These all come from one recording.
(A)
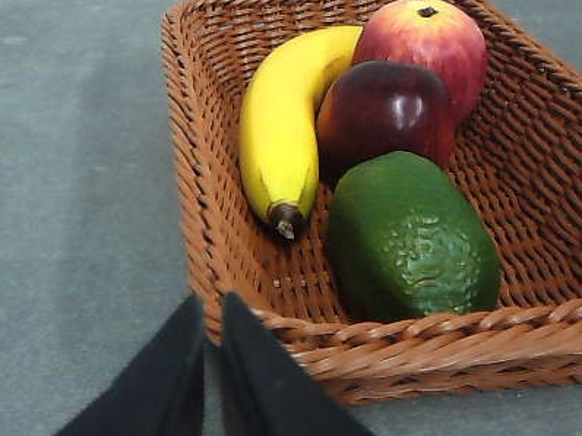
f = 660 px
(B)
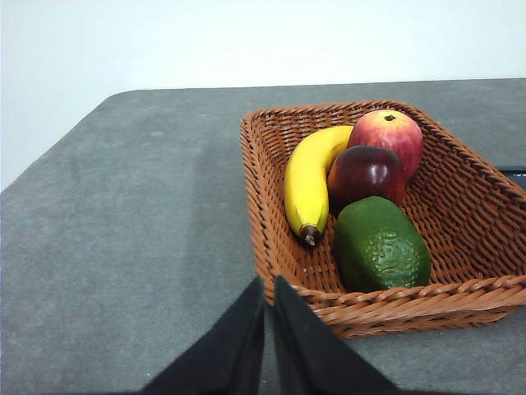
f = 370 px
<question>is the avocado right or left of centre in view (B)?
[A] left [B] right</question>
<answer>B</answer>
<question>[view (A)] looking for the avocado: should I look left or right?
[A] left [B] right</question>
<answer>B</answer>
